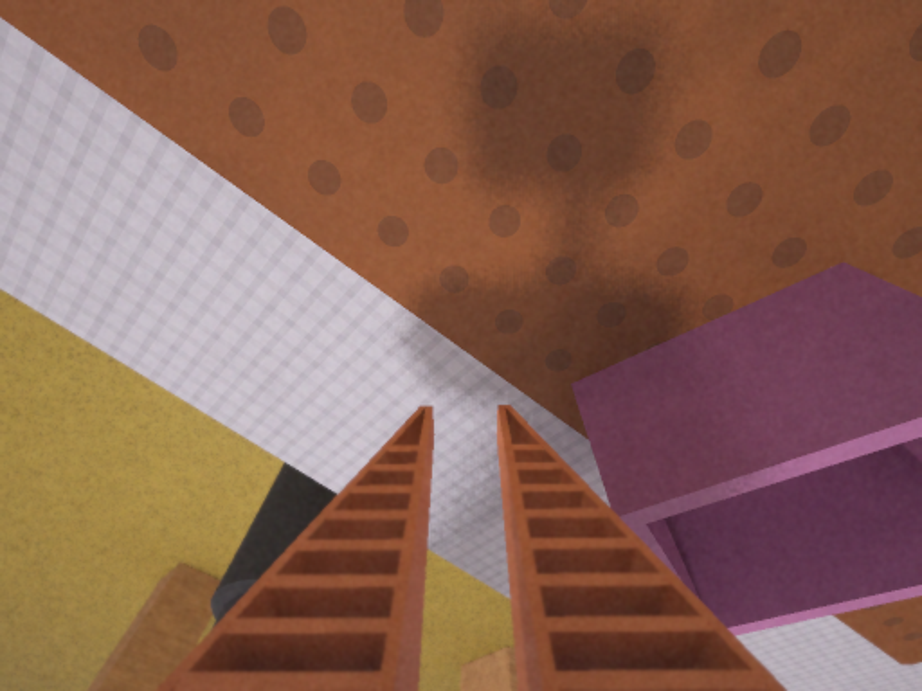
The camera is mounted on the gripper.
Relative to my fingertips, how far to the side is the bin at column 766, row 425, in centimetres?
right by 8.8 cm
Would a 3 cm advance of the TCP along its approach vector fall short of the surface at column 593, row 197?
yes
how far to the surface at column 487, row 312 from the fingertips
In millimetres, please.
66 mm
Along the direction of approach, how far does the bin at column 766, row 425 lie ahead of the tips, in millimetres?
8 mm
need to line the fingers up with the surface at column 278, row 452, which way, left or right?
left
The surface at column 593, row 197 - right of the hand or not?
yes
